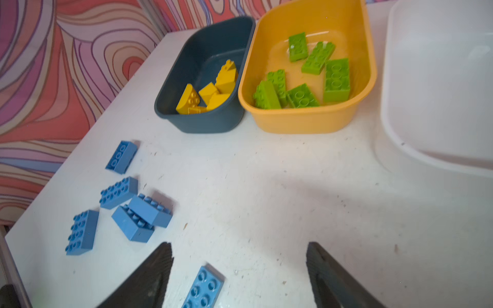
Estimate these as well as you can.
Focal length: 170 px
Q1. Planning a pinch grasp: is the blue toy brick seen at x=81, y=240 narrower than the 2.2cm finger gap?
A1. no

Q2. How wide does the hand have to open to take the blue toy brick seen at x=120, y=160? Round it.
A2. 4cm

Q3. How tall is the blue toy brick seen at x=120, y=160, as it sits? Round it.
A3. 2cm

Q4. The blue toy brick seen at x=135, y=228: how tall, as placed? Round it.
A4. 3cm

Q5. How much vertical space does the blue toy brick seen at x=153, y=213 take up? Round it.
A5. 3cm

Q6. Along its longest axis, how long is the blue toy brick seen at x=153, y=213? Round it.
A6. 7cm

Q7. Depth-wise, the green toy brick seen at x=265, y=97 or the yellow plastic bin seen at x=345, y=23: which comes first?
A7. the green toy brick

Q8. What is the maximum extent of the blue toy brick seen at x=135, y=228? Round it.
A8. 7cm

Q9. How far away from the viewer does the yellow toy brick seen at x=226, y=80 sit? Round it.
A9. 32cm

